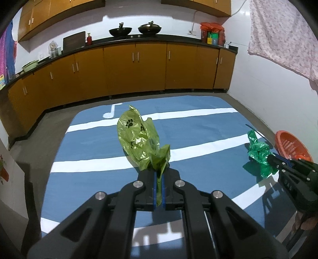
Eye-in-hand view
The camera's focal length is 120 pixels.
Query: whether the dark green bag at pixel x=259, y=153 is farther from the viewer than the blue striped cloth at pixel x=95, y=143
Result: no
Query: Range to the point at x=163, y=105? Reply in plain English.
Result: 37.6cm.
Query: What's the additional depth of the point at x=77, y=52 compared with the point at x=179, y=130? Reply in plain English.
Result: 70.2cm behind.
Query: Would you say the point at x=171, y=159 is behind the point at x=181, y=78, depth-wise, from the camera's view?
Result: no
Query: Next, the distance between the blue striped cloth at pixel x=95, y=143 and the dark green bag at pixel x=259, y=153. Reply in plain English.
Result: It's about 34.0cm.
Query: What's the z-distance of the point at x=139, y=96 from the camera? Reply in plain English.
Result: Close to 159.5cm.
